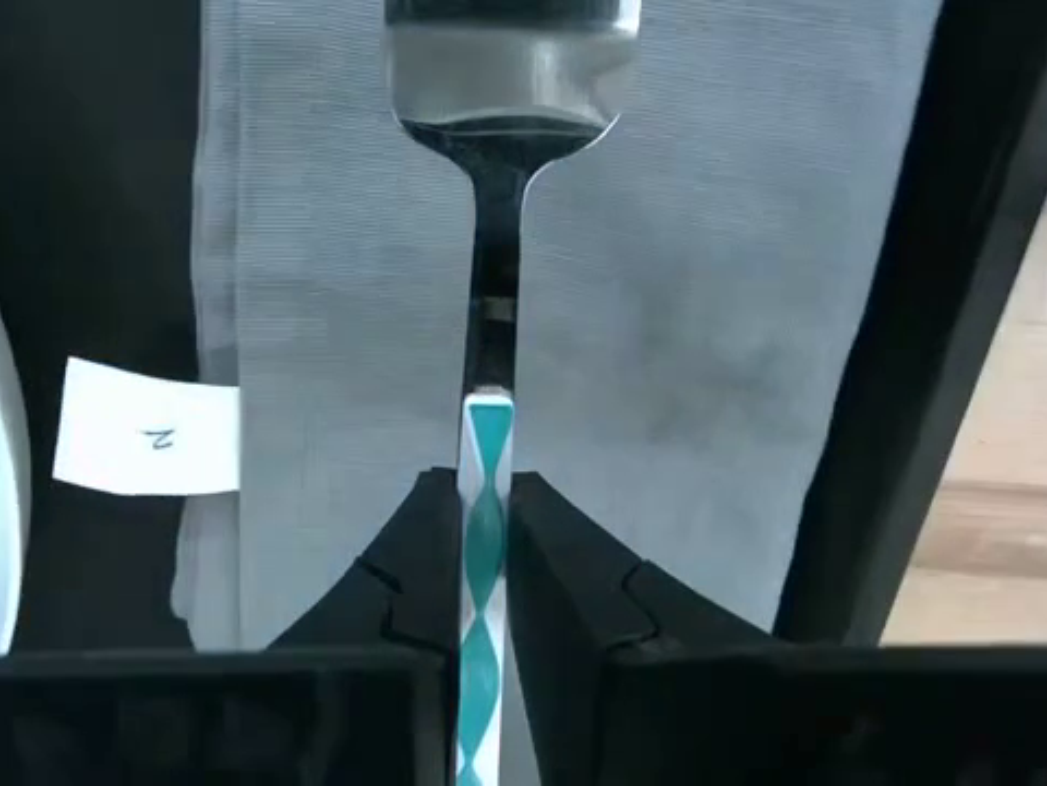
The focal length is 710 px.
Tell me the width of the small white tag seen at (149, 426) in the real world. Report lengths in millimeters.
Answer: About 24 millimeters.
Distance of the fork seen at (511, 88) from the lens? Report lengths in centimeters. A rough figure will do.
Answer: Close to 8 centimeters.
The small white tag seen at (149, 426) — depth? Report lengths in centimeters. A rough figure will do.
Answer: Roughly 14 centimeters.
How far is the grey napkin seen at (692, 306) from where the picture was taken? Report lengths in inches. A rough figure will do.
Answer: I'd estimate 5 inches.
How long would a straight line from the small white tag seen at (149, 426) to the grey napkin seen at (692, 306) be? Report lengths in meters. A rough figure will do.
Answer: 0.11 meters
